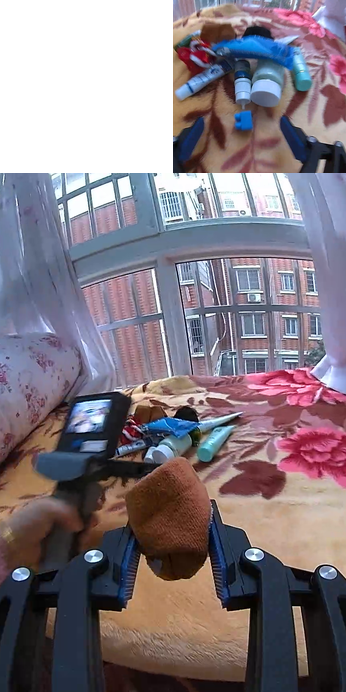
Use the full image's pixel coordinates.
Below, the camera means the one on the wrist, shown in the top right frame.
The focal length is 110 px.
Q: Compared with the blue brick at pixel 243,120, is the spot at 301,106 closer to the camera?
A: No.
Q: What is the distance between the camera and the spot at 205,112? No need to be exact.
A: 12 centimeters.
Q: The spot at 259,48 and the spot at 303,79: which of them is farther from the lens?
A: The spot at 303,79.
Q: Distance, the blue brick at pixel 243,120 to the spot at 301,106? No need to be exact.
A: 9 centimeters.
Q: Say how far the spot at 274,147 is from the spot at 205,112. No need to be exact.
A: 10 centimeters.
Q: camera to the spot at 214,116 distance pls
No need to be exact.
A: 12 centimeters.
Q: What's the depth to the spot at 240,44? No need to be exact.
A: 13 centimeters.
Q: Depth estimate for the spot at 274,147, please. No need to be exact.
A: 11 centimeters.
